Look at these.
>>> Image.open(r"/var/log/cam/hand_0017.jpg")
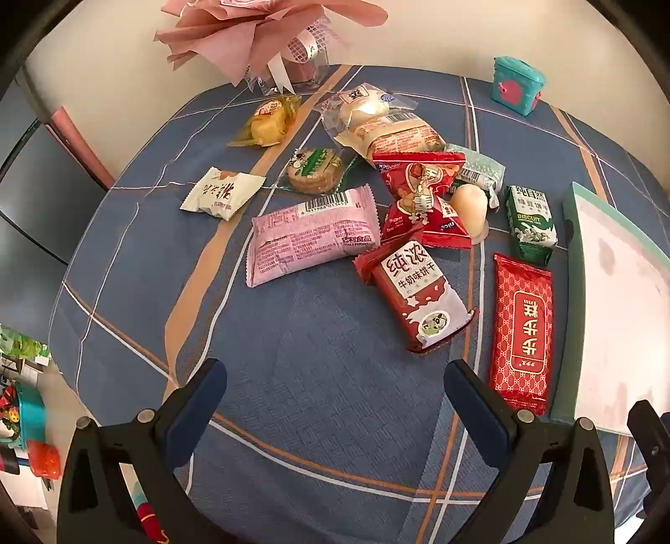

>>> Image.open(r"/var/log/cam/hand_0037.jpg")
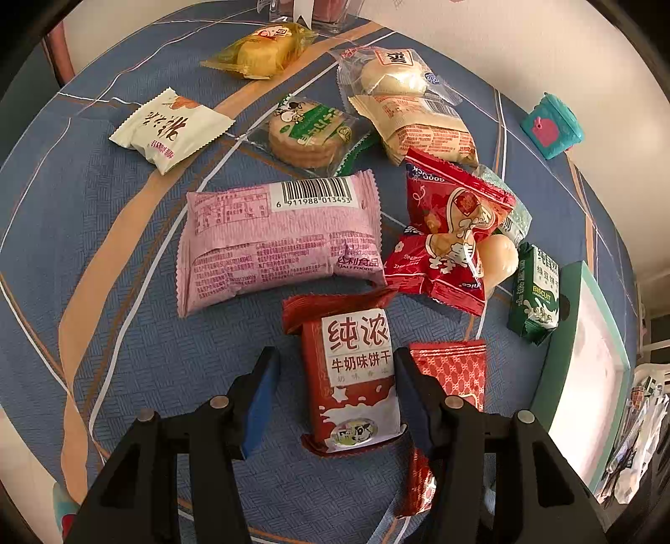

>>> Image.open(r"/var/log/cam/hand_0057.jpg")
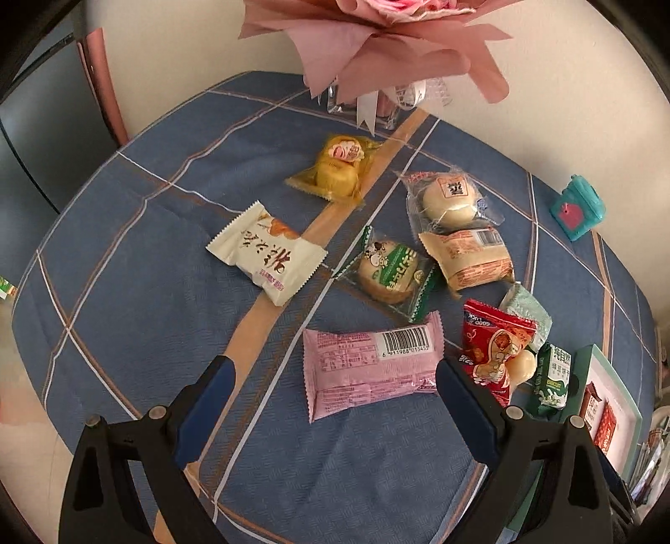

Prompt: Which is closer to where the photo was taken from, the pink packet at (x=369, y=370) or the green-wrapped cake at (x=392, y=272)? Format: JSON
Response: {"answer": "pink packet"}

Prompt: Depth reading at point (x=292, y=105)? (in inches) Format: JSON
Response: {"answer_in": 13.3}

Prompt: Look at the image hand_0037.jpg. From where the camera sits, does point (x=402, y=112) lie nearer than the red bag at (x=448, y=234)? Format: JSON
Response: {"answer": false}

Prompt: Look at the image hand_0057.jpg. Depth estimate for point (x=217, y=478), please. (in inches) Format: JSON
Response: {"answer_in": 5.5}

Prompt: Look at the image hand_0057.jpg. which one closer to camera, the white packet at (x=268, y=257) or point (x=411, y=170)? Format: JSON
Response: {"answer": "white packet at (x=268, y=257)"}

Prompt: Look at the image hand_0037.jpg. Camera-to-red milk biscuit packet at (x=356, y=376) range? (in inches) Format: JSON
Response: {"answer_in": 4.2}

